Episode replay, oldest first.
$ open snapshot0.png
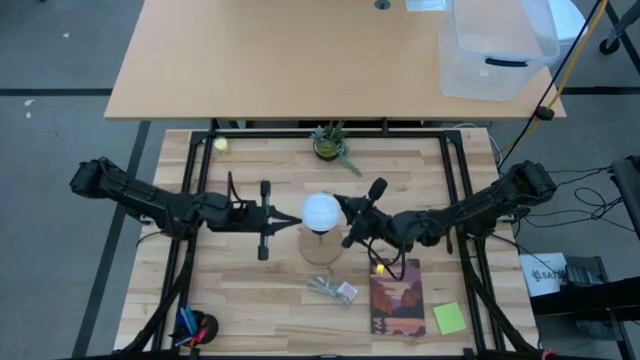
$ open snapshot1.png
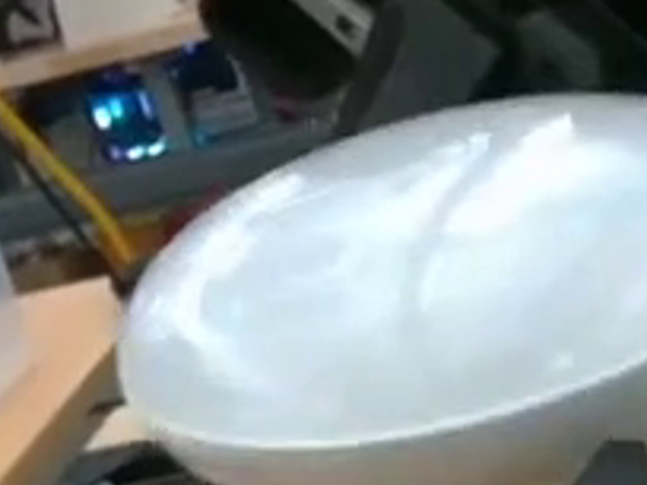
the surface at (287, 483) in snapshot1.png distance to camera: 123 mm
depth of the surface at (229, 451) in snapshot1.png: 124 mm
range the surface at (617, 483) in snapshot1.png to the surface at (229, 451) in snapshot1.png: 52 mm
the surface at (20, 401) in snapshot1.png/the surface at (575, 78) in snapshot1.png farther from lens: The surface at (20, 401) in snapshot1.png
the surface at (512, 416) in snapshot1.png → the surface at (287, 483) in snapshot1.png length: 29 mm
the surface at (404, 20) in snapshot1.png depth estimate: 241 mm
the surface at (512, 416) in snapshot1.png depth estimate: 110 mm
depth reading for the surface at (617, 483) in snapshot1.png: 85 mm
